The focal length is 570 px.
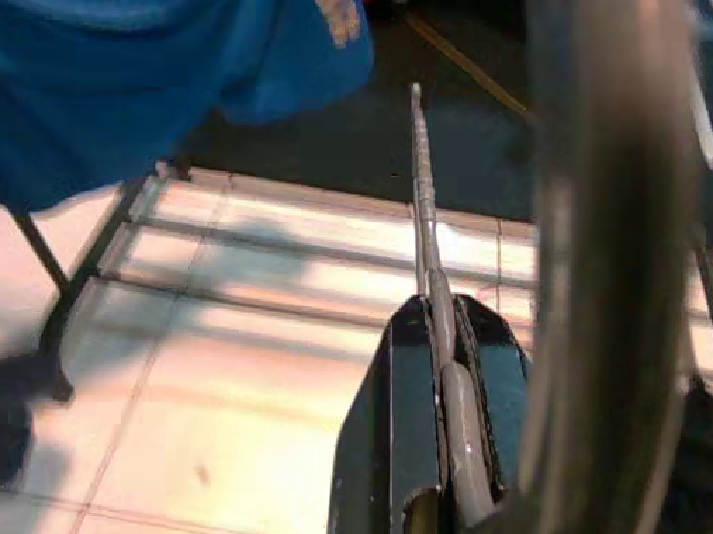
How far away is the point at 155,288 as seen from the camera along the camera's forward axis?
92.9 centimetres

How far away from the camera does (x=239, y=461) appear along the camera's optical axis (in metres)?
0.801

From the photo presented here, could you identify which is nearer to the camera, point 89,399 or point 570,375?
point 570,375

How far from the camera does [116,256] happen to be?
955 millimetres

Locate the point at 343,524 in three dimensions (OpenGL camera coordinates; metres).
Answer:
(-0.001, -0.029, -0.065)

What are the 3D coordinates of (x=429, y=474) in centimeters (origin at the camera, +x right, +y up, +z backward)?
(0.8, -2.3, -6.5)

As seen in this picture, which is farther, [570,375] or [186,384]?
[186,384]

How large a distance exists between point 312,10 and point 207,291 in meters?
0.520

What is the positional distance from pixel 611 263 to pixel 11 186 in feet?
1.897

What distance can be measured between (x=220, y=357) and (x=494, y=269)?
484 millimetres

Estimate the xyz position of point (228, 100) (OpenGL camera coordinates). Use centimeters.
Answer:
(-13.0, 16.9, -57.9)

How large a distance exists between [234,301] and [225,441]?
21.9 centimetres

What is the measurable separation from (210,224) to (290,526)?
0.509 metres

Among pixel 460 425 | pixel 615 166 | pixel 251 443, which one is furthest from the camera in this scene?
pixel 251 443

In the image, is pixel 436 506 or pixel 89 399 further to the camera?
pixel 89 399

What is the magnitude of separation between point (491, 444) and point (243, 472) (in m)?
0.790

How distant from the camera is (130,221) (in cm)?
99.5

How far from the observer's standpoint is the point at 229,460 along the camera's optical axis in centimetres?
80.0

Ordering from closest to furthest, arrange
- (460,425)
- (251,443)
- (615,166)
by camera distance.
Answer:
(615,166) → (460,425) → (251,443)

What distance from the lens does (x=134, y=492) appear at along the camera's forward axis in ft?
2.549

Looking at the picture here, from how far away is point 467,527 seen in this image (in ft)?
0.199

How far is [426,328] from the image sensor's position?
0.281 ft

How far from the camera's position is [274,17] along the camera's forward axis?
1.742 feet
